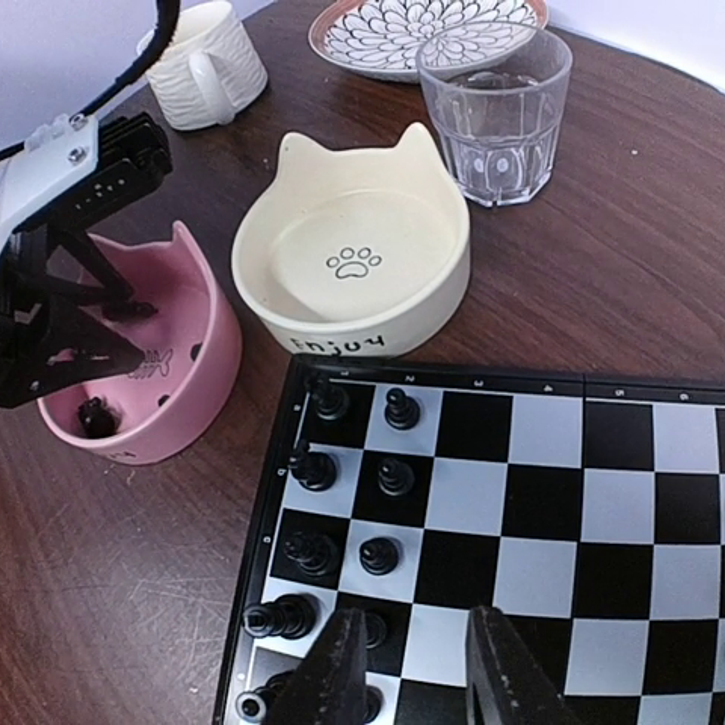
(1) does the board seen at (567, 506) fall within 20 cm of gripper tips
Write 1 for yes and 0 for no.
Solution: 1
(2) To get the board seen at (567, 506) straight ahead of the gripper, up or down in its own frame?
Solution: In the end effector's frame, pointing straight at the board seen at (567, 506) requires the gripper to move down.
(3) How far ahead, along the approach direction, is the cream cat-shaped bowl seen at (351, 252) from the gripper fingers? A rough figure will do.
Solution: That'd be 22 cm.
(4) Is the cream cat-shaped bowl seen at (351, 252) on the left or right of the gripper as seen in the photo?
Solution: Left, no doubt.
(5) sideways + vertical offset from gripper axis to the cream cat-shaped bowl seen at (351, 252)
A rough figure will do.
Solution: Shift 3 cm to the left and 3 cm up.
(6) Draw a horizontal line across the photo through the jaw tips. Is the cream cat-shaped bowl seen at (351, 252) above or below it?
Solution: In the photo, the cream cat-shaped bowl seen at (351, 252) is above the jaw tips.
